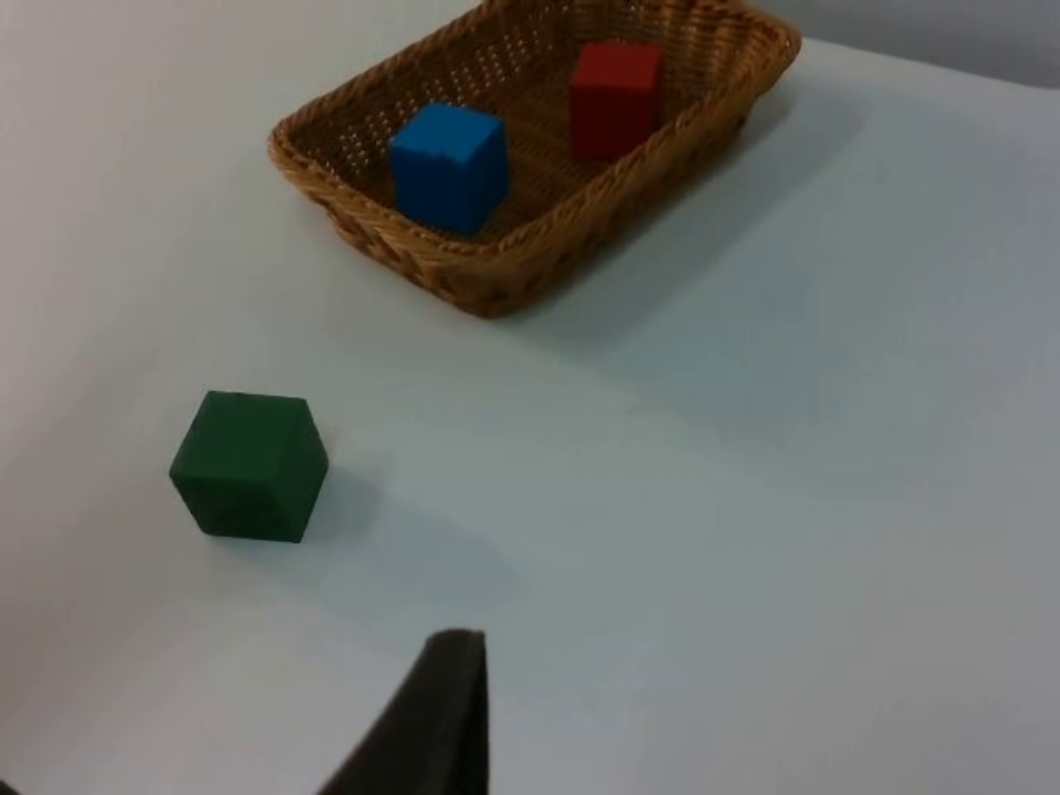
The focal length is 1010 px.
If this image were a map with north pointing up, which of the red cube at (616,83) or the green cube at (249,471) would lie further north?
the red cube
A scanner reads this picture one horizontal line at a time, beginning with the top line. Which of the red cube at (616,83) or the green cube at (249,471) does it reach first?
the red cube
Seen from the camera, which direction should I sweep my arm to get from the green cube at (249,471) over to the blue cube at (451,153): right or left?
right
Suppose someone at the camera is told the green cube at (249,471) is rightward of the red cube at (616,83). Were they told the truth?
no
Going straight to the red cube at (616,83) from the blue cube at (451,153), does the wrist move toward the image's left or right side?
right
